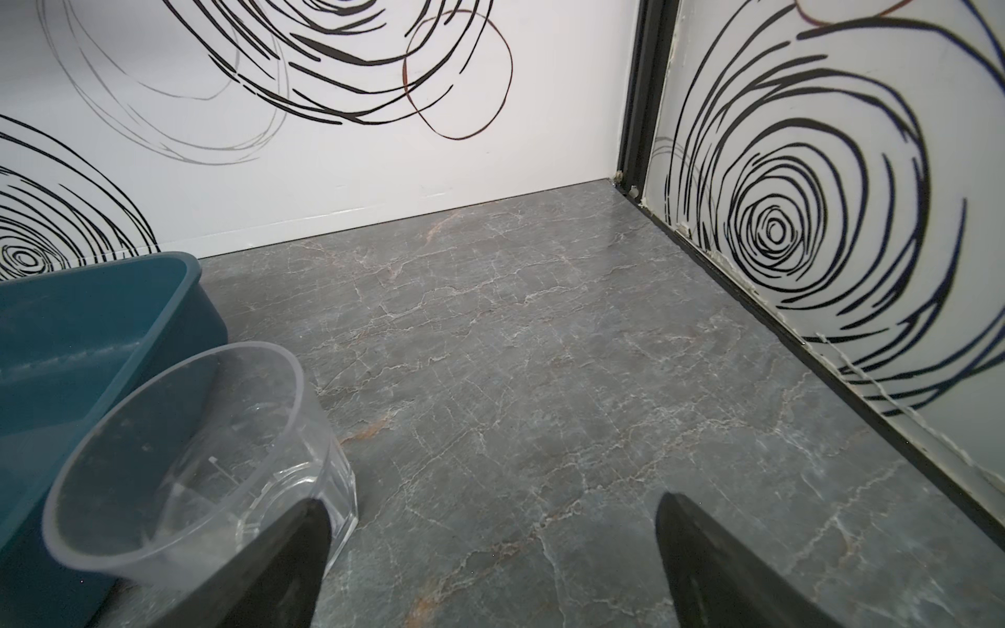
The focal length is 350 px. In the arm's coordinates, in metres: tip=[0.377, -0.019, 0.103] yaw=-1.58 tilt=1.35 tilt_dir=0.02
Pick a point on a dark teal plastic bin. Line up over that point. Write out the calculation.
Dark teal plastic bin: at (99, 325)
Going straight down, the gripper lands at: (508, 609)
Gap right in the image ~ -0.326 m
Gap up in the image ~ 0.175 m
Image right, in the arm's axes = (cos(yaw), sin(yaw)) = (cos(-1.58), sin(-1.58)) = (-0.009, -1.000)
Image up, in the arm's axes = (-sin(yaw), cos(yaw)) = (1.000, -0.009)
Move = gap right * image right + gap up * image up = -0.326 * (-0.009, -1.000) + 0.175 * (1.000, -0.009) = (0.178, 0.324) m
Goal = tip + move = (0.377, -0.019) + (0.178, 0.324) = (0.555, 0.305) m
Distance to move = sqrt(0.178**2 + 0.324**2) = 0.370 m
Lined up to begin with (within 0.02 m)? 0.370 >= 0.02, so no
